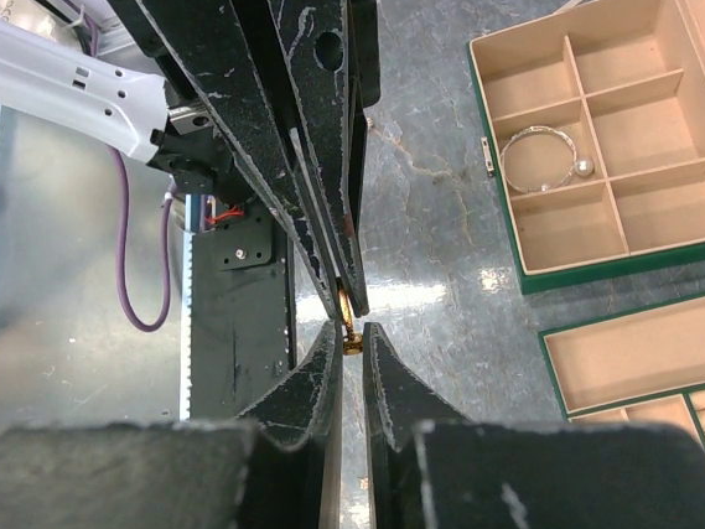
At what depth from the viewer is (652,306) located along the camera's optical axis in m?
0.374

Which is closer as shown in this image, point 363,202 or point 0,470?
point 0,470

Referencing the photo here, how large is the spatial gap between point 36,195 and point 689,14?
770mm

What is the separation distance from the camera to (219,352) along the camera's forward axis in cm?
51.0

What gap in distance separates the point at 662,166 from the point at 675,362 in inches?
6.12

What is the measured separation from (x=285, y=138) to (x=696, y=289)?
1.290 ft

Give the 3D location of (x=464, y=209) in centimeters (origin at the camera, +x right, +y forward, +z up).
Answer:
(10.7, 46.4, 5.2)

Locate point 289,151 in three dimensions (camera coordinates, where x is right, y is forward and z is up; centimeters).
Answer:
(-1.7, 13.2, 3.1)

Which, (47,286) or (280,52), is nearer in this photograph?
(280,52)

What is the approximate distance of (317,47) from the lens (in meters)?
0.121

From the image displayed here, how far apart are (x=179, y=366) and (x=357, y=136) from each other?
0.424m

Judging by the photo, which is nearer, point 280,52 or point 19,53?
point 280,52

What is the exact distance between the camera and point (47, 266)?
0.629 metres

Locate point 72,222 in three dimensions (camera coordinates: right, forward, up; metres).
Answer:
(-0.365, 0.634, 0.055)

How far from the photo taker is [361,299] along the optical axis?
153 mm

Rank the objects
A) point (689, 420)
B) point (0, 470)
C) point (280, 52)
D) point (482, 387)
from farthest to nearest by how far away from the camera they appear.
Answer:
1. point (482, 387)
2. point (689, 420)
3. point (280, 52)
4. point (0, 470)

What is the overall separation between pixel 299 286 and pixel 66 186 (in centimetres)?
38.5

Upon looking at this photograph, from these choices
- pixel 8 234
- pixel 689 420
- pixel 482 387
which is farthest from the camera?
pixel 8 234

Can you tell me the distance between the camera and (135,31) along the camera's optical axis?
0.130 metres

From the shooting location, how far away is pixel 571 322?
409 mm

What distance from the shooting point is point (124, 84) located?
0.388m

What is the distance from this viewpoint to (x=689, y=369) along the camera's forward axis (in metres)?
0.367

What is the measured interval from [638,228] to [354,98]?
0.346 meters
